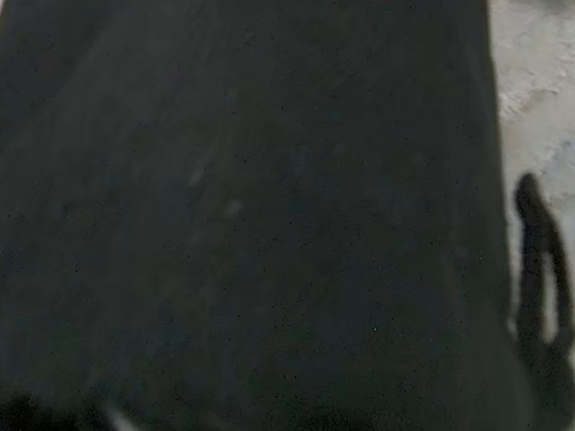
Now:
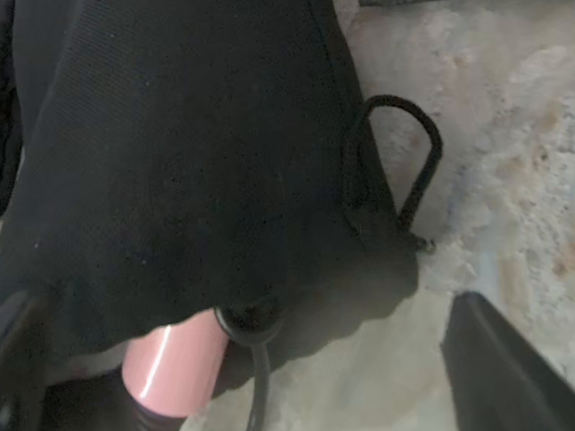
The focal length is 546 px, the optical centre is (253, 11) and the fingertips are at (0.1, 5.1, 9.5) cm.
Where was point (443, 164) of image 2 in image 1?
[549, 134]
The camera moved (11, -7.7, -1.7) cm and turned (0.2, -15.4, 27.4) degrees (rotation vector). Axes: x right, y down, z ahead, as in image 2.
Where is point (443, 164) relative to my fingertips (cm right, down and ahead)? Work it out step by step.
Match in image 1: (549, 134)
Lens distortion: small
Without the rotation = (549, 134) rotated by (-0.2, 15.4, -27.4) degrees = (805, -60)
Shift in x = 805 - 443 = 362 px
Pixels from centre = 805 - 253 = 552 px
Depth = (focal length × move right - pixels from centre × move ahead) / shift = (546 × 11 - 552 × (-1.7)) / 362 = (6006 - (-938.4)) / 362 = 6944.4 / 362 = 19.2 cm
Right of the camera ≈ 6.7 cm
Down from the camera ≈ 5.0 cm
Offset = (right, down, depth) - fingertips = (6.7, 5.0, 19.2) - (0.1, 5.1, 9.5) = (6.6, -0.1, 9.7) cm
Between the fingers? no
